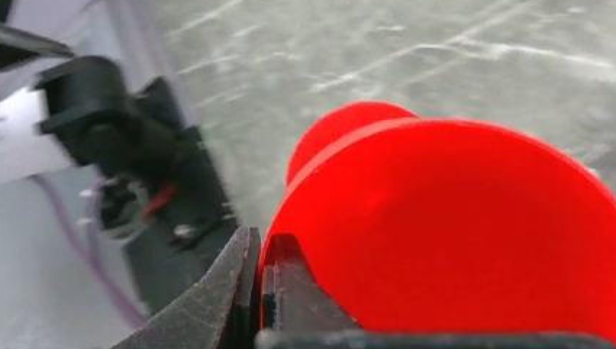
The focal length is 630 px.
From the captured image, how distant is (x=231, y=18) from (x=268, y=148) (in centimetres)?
16.8

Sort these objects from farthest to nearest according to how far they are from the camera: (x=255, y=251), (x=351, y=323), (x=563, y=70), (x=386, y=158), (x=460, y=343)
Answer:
(x=563, y=70) > (x=386, y=158) > (x=255, y=251) > (x=351, y=323) > (x=460, y=343)

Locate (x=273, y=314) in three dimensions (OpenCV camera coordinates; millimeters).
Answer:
(-5, 20, 92)

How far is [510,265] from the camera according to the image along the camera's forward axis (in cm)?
15.3

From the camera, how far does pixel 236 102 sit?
61.3cm

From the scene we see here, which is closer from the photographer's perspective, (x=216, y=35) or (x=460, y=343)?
(x=460, y=343)

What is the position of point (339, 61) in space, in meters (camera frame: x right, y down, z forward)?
(0.028, -0.101, 0.564)

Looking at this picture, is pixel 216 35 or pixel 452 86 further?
pixel 216 35

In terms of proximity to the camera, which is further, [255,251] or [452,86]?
[452,86]

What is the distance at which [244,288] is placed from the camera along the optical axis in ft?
0.34

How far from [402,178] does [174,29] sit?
59.2 centimetres

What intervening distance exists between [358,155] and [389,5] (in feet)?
1.43

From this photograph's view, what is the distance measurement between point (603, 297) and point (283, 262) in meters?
0.08

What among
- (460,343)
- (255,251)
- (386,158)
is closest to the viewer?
(460,343)

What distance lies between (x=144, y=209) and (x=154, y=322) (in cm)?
53.2

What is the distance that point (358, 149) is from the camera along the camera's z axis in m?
0.15

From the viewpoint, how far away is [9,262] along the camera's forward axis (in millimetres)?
709

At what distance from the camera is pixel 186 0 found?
0.70m

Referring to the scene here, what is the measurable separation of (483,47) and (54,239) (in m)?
0.49

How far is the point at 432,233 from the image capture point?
0.16m

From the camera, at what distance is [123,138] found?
0.52 meters

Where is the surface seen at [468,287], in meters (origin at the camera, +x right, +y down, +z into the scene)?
(0.040, 0.028, 0.157)

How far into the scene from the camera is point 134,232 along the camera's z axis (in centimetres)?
61.7
